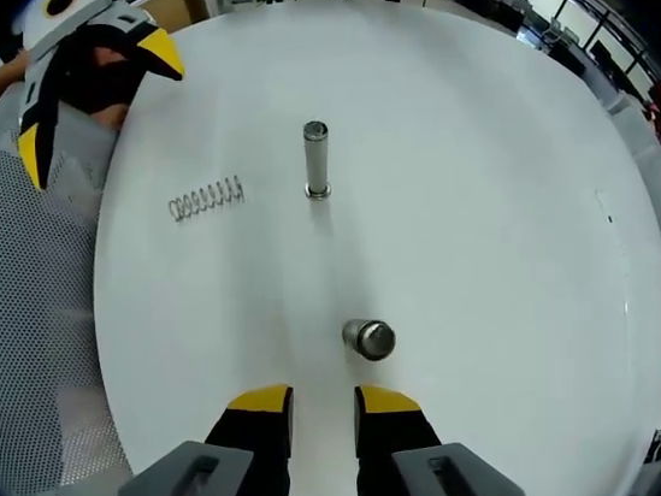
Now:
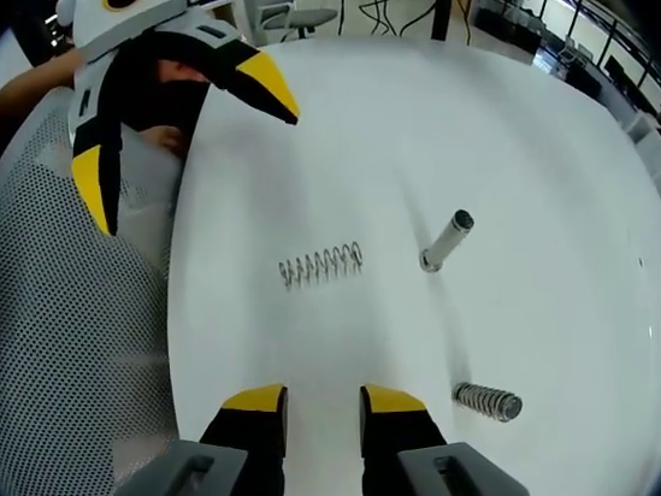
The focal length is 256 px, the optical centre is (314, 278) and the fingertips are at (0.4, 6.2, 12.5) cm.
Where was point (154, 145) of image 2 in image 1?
[98, 120]
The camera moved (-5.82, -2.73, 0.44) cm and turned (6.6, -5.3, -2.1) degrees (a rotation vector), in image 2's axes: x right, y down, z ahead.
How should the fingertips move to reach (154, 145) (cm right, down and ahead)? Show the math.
Match in image 1: (98, 120)
Lens distortion: too large to triangulate
Depth ≈ 19.6 cm
Right of the camera ≈ -16.2 cm
Down from the camera ≈ -13.5 cm
From the fingertips = (right, down, depth) - fingertips = (-16.2, -13.5, 19.6) - (0.4, 6.2, 12.5) = (-16.6, -19.7, 7.1) cm
Would the fingertips close on that exact spot? no
